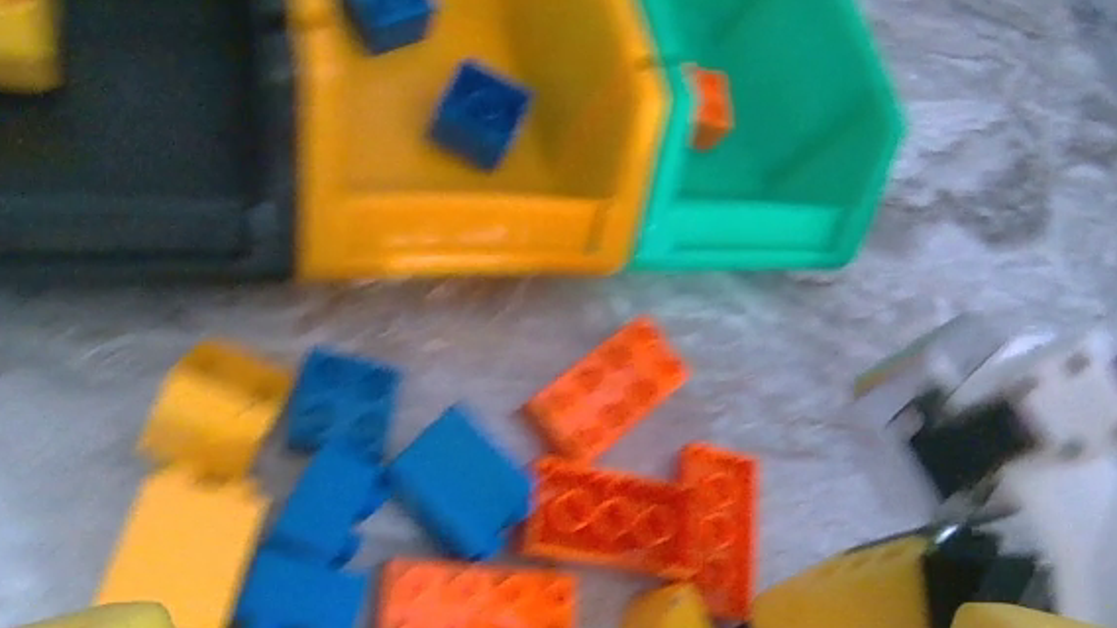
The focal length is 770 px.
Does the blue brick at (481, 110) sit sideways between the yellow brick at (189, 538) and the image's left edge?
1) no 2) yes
1

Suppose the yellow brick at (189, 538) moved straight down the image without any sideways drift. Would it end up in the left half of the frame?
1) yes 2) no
1

